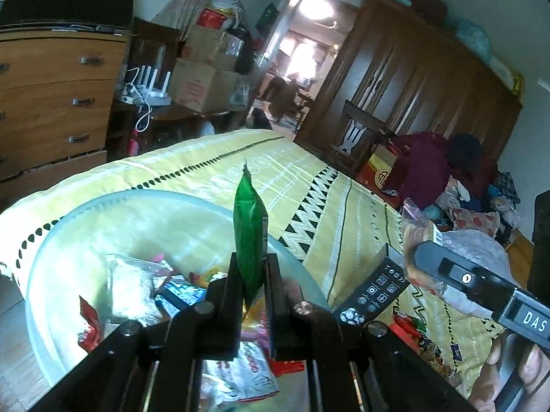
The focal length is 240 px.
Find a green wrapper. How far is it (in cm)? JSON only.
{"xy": [249, 213], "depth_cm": 9.4}
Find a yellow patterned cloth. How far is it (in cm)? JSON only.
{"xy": [329, 220], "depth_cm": 78.6}
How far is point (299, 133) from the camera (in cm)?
220.1
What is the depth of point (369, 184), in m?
1.740
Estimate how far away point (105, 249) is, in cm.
31.4
